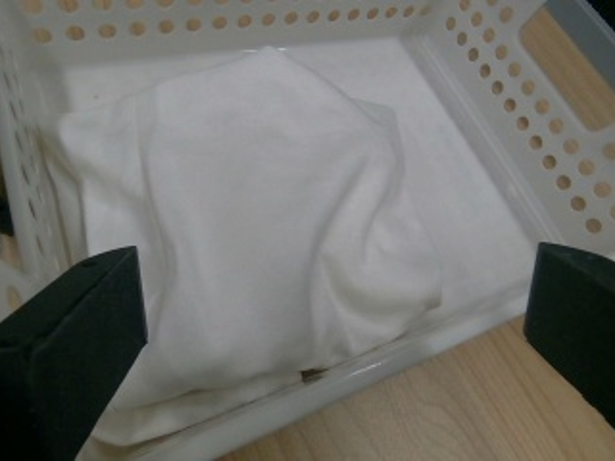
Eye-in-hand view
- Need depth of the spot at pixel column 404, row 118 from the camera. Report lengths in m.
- 0.274 metres
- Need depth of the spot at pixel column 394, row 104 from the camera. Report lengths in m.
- 0.277 metres
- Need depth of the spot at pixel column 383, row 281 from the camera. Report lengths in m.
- 0.169 metres
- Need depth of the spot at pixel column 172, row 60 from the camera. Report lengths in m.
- 0.240 metres
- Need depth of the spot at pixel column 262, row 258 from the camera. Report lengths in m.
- 0.146 metres
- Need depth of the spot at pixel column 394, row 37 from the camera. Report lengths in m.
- 0.306 metres
